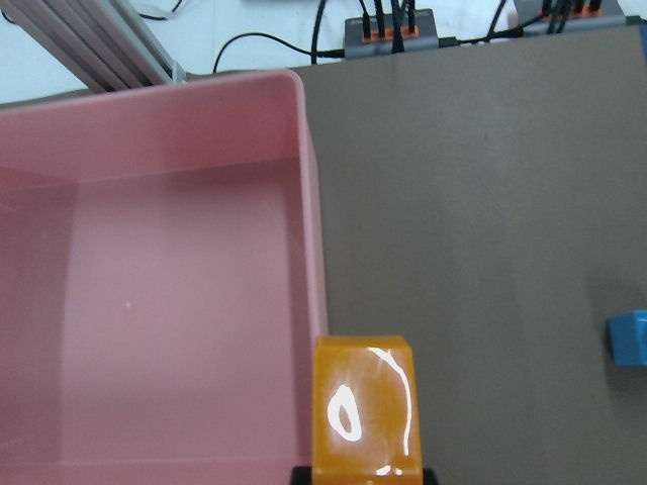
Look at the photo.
Q1. Is it point (x=147, y=346) or point (x=524, y=21) that's closer to the camera?
A1. point (x=147, y=346)

Q2. Give me the range from the camera to point (x=184, y=30). Answer in millimetres.
A2. 556 mm

Q3. Tell me if point (x=179, y=396) is nearer to the camera than 210 mm. (yes/no)
A3. no

